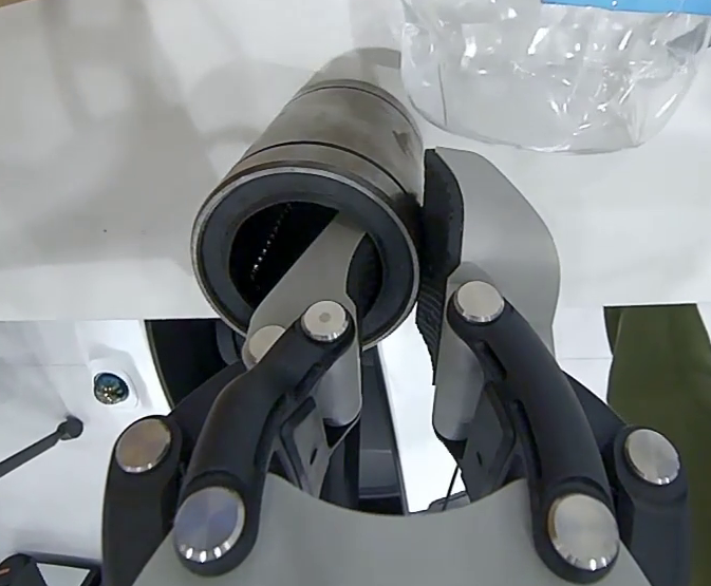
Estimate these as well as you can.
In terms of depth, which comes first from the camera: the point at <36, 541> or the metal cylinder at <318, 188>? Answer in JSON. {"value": "metal cylinder at <318, 188>"}
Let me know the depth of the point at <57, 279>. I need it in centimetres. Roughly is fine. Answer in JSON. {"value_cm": 23}
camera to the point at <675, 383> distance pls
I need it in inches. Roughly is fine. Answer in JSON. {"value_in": 22}
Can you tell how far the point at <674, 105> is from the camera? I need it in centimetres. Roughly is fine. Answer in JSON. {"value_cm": 9}
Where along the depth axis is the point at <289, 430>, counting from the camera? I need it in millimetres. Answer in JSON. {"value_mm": 83}
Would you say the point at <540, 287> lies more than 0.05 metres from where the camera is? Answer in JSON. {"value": true}
